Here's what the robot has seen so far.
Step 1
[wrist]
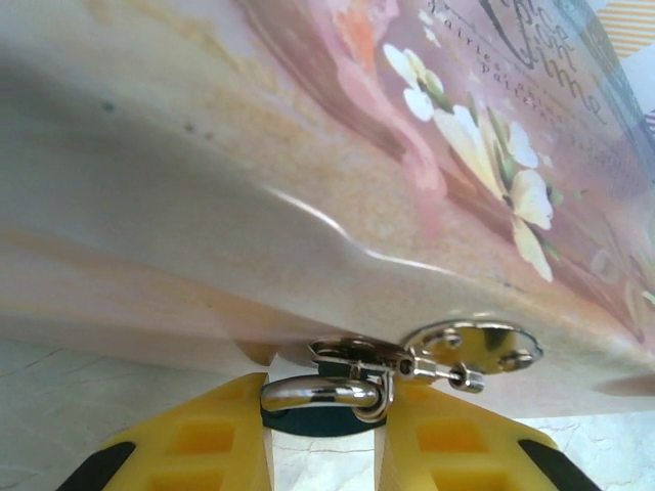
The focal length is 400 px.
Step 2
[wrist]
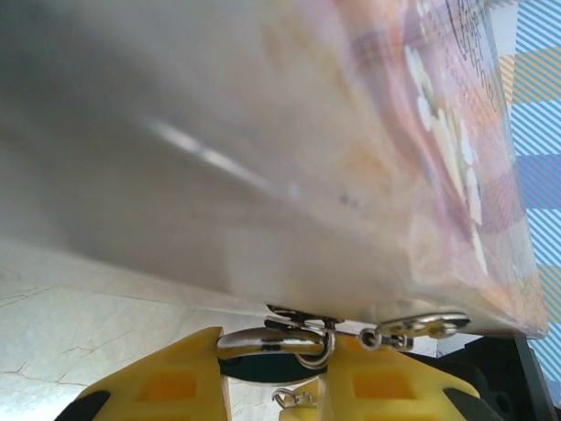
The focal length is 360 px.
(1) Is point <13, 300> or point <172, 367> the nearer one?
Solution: Point <172, 367>
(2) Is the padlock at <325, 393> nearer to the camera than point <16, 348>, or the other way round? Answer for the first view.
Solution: The padlock at <325, 393>
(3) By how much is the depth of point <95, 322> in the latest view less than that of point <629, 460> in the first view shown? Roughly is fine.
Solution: 125 millimetres
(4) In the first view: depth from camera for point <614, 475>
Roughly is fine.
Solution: ~243 millimetres
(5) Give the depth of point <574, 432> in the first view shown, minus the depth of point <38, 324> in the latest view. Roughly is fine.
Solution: 112 millimetres
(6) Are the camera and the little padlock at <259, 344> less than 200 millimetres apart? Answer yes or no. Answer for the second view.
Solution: Yes
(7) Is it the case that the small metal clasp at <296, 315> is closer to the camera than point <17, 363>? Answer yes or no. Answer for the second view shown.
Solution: Yes
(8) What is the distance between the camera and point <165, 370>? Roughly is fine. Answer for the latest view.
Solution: ~70 millimetres
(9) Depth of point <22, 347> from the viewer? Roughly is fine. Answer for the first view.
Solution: ~98 millimetres
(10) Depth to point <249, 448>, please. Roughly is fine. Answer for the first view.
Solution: ~63 millimetres
